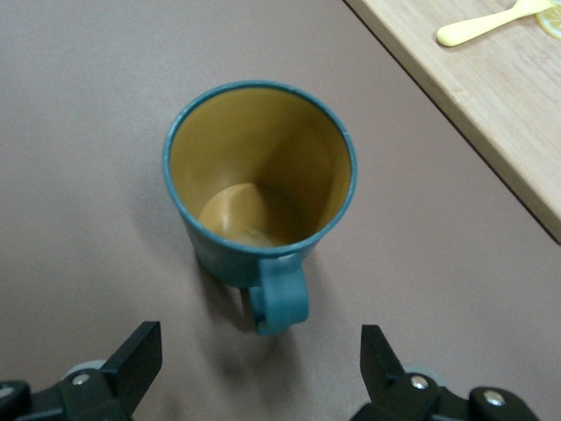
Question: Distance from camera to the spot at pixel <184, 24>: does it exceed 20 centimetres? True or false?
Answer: true

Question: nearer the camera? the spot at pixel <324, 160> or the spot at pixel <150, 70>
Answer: the spot at pixel <324, 160>

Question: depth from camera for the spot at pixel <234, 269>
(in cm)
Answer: 16.4 centimetres

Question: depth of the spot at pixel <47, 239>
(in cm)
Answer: 21.1 centimetres

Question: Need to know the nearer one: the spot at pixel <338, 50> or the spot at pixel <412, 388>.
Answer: the spot at pixel <412, 388>

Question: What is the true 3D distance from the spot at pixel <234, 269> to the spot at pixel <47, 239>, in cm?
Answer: 13.3 centimetres

